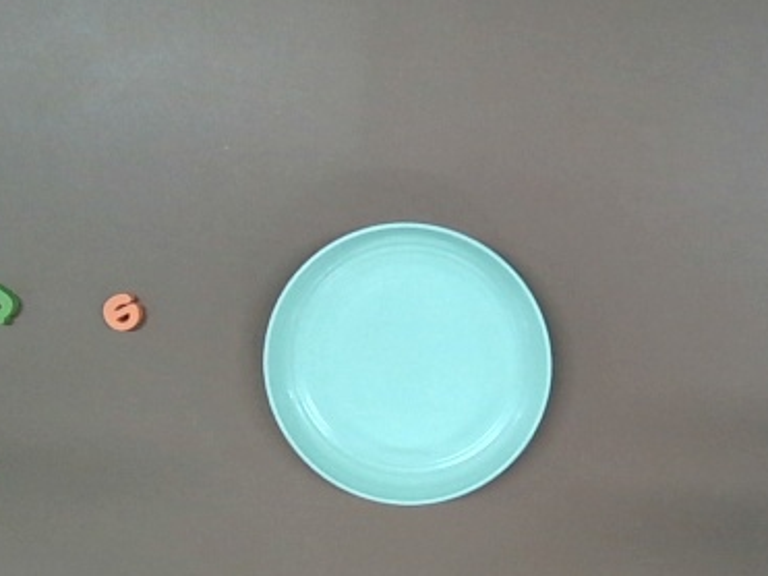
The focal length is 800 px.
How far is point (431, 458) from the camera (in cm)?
58.4
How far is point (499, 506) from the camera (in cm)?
59.7
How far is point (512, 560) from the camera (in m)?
0.60
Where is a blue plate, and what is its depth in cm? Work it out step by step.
Location: (406, 336)
Opposite edges: (263, 364), (551, 364)
Apparent size = 551 − 263 = 288 px
Physical size ≈ 19.9 cm
Depth = focal length × physical size ÷ apparent size = 800 × 19.9 ÷ 288 = 55.3 cm
